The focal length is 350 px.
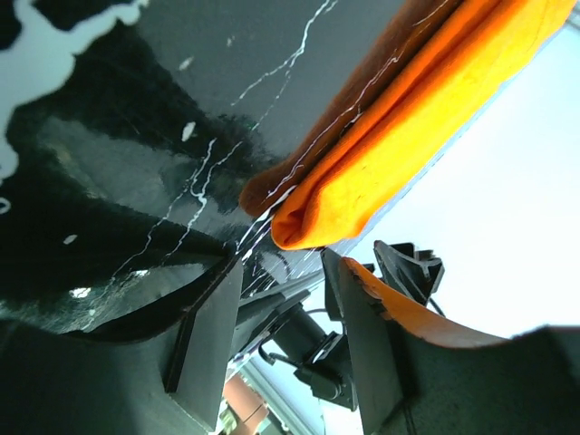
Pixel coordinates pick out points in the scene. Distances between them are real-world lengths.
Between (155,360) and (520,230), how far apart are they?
0.808 m

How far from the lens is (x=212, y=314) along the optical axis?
4.13 inches

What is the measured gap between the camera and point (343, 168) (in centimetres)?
14.1

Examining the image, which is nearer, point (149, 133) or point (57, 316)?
point (149, 133)

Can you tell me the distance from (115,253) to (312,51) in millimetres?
65

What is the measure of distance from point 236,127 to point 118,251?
40mm

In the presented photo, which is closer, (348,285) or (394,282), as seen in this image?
(348,285)

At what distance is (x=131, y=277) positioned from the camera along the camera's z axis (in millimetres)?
96

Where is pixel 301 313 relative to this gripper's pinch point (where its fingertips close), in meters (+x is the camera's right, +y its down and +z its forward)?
(0.016, 0.112, 0.355)

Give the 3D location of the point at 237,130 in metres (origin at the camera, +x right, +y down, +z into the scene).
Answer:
(-0.012, -0.021, 0.083)

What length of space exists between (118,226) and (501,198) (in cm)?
79.7

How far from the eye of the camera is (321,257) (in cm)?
38.7

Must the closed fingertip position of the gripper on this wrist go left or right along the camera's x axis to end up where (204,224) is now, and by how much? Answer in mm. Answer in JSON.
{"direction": "left", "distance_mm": 24}

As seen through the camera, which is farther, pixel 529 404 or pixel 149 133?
pixel 149 133

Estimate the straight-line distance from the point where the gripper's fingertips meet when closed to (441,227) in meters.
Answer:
0.672

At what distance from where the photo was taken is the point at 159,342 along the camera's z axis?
0.064 meters

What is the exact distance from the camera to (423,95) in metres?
0.132

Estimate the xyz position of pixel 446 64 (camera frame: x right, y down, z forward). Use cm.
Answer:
(5.7, -5.8, 13.0)

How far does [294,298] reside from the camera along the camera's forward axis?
0.508 metres

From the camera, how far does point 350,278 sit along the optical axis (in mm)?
125

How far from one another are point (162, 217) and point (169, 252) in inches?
0.79

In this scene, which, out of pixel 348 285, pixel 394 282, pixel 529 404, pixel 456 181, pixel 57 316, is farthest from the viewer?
pixel 456 181

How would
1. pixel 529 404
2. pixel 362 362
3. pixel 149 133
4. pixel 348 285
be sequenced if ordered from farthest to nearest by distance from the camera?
1. pixel 348 285
2. pixel 362 362
3. pixel 149 133
4. pixel 529 404

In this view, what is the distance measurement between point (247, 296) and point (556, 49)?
834 mm

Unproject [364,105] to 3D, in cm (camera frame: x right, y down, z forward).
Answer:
(2.8, -4.5, 13.6)

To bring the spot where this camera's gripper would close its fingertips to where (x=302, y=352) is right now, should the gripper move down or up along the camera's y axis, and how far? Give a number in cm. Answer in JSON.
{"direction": "down", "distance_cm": 16.0}

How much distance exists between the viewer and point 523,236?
2.314 feet
